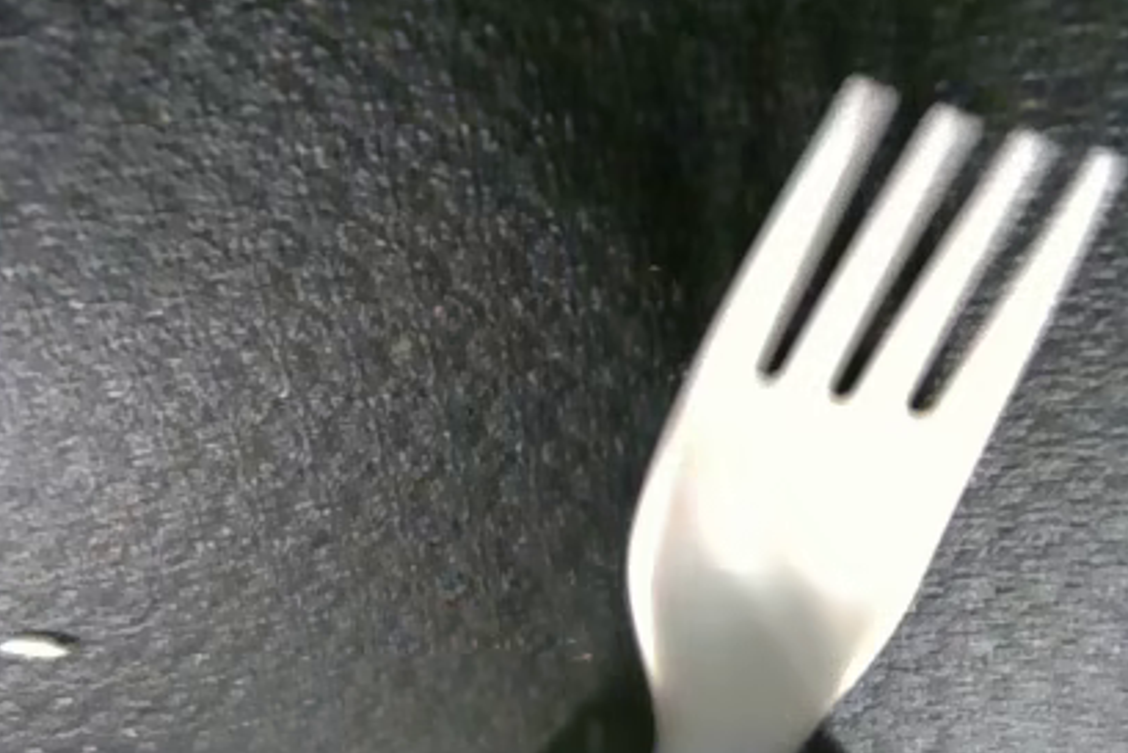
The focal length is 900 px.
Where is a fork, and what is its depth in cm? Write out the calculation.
Location: (803, 484)
Opposite edges: (657, 447), (922, 578)
Size in pixels = √((922 − 657)² + (578 − 447)²) = 296 px
Real size ≈ 2.7 cm
Distance = focal length × real size ÷ size in pixels = 900 × 2.7 ÷ 296 = 8.2 cm
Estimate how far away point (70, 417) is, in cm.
8.0
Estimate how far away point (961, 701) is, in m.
0.091
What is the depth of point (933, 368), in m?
0.074
